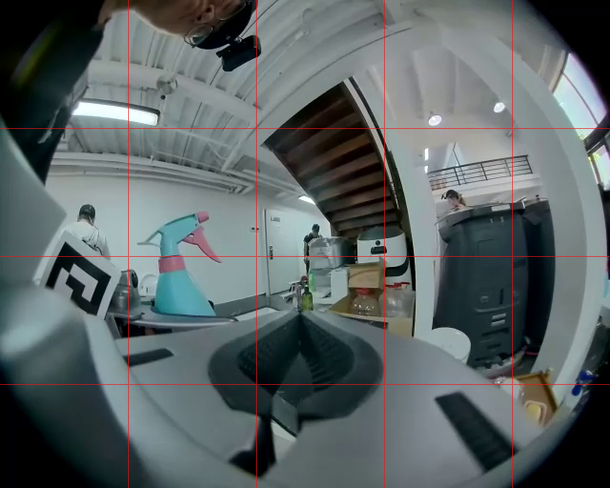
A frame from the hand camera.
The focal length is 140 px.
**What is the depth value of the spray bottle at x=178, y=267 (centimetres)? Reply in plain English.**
12 cm.

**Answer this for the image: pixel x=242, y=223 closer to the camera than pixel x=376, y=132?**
no

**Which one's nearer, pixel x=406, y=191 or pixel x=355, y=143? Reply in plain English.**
Pixel x=406, y=191 is the nearer one.

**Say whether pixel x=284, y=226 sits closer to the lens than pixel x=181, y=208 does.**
no

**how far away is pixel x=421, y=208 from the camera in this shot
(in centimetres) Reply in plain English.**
It's roughly 60 cm from the lens.

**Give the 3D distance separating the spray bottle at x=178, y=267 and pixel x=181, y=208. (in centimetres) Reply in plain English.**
My estimate is 280 cm.

